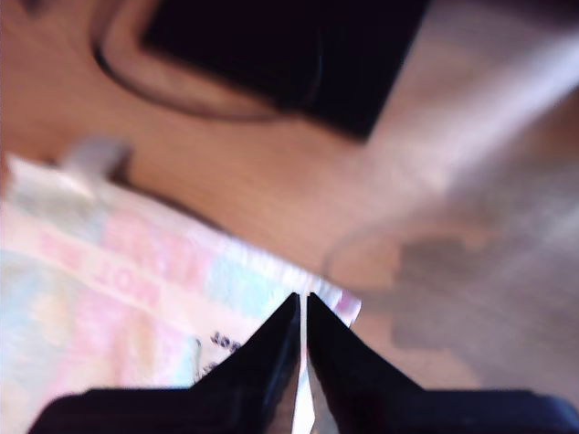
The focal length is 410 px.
<question>distance camera the surface at <155, 252>
[A] 0.124 m
[B] 0.263 m</question>
<answer>[B]</answer>
<question>Taking 0.5 m as the threshold, is the surface at <447, 313> beyond it from the camera?
[A] Yes
[B] No</question>
<answer>[B]</answer>
<question>What depth would a depth sensor at the camera report for the surface at <171, 85>?
[A] 0.302 m
[B] 0.559 m</question>
<answer>[A]</answer>
<question>camera to the surface at <413, 319> distance pls
[A] 0.257 m
[B] 0.786 m
[C] 0.449 m
[D] 0.147 m</question>
<answer>[A]</answer>
<question>What's the 3D distance the surface at <77, 269> to the surface at <447, 313>?
[A] 0.467 m
[B] 0.241 m
[C] 0.124 m</question>
<answer>[B]</answer>
<question>What's the depth of the surface at <276, 216> in this frame?
[A] 0.191 m
[B] 0.278 m</question>
<answer>[B]</answer>
<question>What's the range from the camera to the surface at <77, 269>?
[A] 0.277 m
[B] 0.554 m</question>
<answer>[A]</answer>
